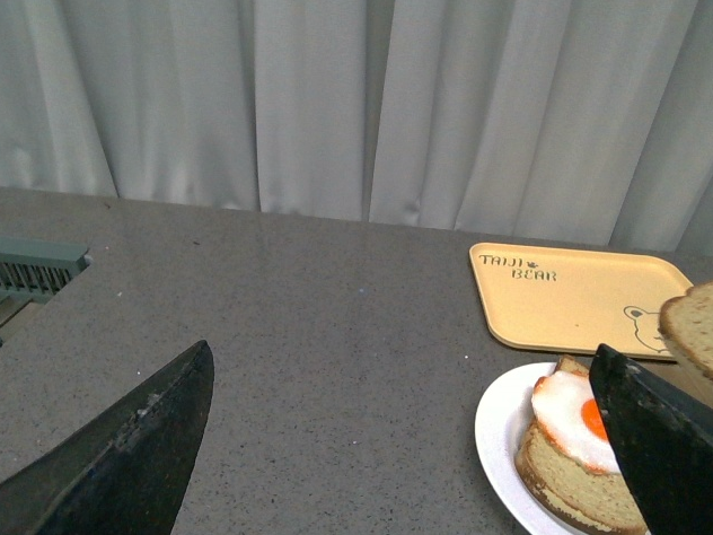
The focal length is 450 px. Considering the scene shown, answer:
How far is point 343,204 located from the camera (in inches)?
29.29

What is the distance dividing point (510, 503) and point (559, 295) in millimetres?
348

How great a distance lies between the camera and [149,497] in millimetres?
73

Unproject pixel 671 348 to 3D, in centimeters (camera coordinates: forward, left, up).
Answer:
(34.4, -24.4, -6.2)

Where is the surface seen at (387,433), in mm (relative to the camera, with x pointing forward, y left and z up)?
(403, -28, -150)

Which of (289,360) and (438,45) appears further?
(438,45)

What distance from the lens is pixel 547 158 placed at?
663 mm

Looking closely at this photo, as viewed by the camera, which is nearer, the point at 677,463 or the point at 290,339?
the point at 677,463

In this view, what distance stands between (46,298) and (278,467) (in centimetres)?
49.4

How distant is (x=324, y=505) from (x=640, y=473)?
1.008 feet

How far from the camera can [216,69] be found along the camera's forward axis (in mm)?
645

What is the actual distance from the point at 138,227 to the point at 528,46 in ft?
2.013

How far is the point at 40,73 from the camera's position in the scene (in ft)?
2.211

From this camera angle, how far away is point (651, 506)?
0.262 feet

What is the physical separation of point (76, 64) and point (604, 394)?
2.657ft

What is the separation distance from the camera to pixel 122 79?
2.238 ft

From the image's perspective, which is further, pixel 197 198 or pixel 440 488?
pixel 197 198

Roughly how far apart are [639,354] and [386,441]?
32.2cm

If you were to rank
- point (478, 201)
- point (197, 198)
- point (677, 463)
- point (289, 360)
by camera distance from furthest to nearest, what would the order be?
point (197, 198) > point (478, 201) > point (289, 360) > point (677, 463)

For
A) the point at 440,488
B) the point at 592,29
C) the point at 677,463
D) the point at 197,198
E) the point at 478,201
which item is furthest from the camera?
the point at 197,198

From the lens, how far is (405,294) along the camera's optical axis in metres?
0.592

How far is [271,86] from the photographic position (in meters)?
0.649

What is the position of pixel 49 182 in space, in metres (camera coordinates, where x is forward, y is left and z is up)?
(0.799, 0.548, 0.152)
